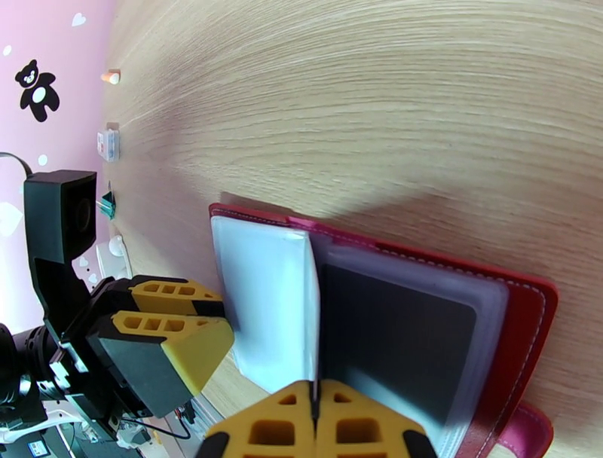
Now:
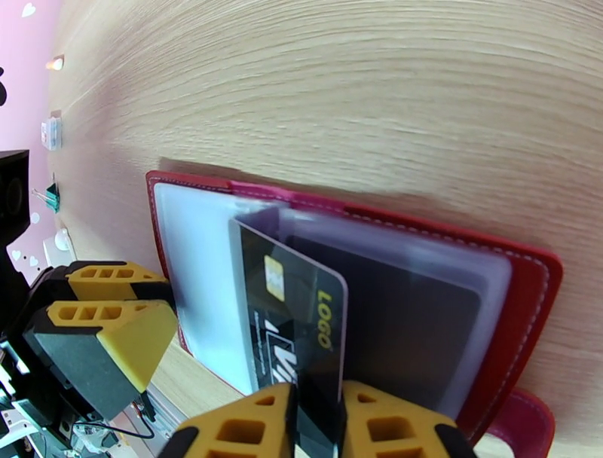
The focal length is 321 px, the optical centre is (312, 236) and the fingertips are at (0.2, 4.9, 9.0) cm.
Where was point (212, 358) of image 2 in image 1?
[260, 374]
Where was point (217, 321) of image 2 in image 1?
[270, 340]
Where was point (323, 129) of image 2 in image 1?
[372, 188]
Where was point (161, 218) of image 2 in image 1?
[218, 247]
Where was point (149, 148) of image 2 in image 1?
[213, 179]
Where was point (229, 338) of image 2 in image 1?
[280, 355]
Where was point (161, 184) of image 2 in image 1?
[223, 217]
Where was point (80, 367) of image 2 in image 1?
[140, 370]
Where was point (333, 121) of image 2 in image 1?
[380, 181]
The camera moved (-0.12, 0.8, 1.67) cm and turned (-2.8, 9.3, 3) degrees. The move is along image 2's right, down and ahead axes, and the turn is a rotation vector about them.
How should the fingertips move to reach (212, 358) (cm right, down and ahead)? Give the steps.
Same point in image 1: (260, 374)
Lens distortion: small
Without the rotation = (260, 374) rotated by (2.8, -9.3, -3) degrees = (213, 365)
Disparity in y = 365 − 358 = 7 px, too small to triangulate
Estimated depth ≈ 14.1 cm
Right of the camera ≈ -4.8 cm
Down from the camera ≈ 5.9 cm
From the fingertips = (right, down, depth) − fingertips = (-4.8, 5.9, 14.1) − (0.2, 4.9, 9.0) = (-5.0, 1.0, 5.1) cm
Would closing now pinch that exact spot? no
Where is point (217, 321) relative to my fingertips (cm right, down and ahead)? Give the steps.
Same point in image 1: (270, 340)
Lens distortion: small
Without the rotation = (270, 340) rotated by (2.8, -9.3, -3) degrees = (222, 330)
Disparity in y = 330 − 321 = 9 px, too small to triangulate
Estimated depth ≈ 12.4 cm
Right of the camera ≈ -3.9 cm
Down from the camera ≈ 3.5 cm
From the fingertips = (right, down, depth) − fingertips = (-3.9, 3.5, 12.4) − (0.2, 4.9, 9.0) = (-4.1, -1.4, 3.4) cm
Would closing now pinch that exact spot? no
